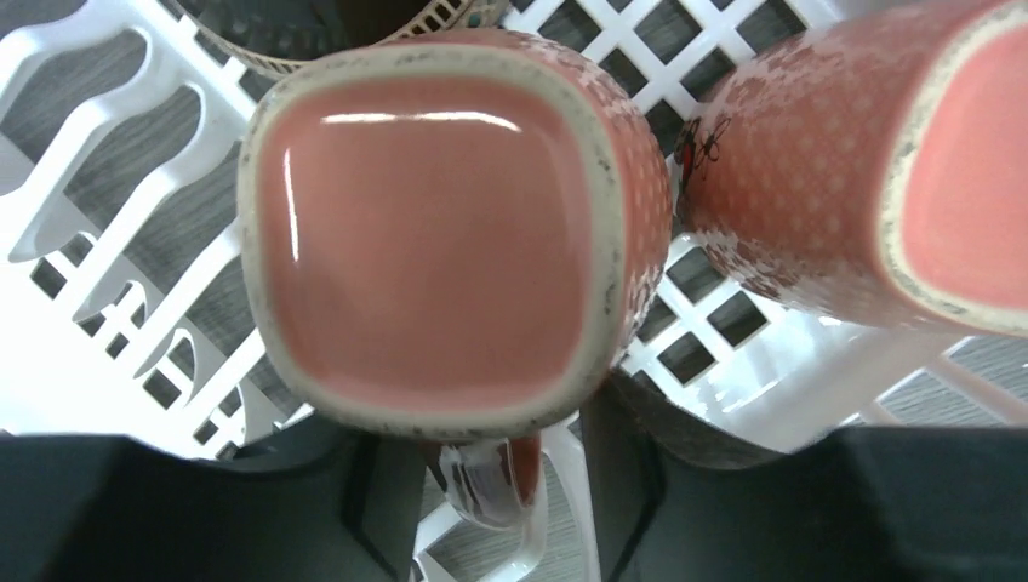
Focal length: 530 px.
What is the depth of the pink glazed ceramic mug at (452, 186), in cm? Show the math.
Physical span ≈ 5.1 cm
Endpoints: (438, 33), (476, 439)
Span in the image = √((476 - 438)² + (439 - 33)²) = 408 px
Distance = focal length · physical span / span in the image = 530 · 5.1 / 408 = 6.6 cm
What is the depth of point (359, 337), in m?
0.07
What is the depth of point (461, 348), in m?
0.07
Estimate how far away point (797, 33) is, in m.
0.14
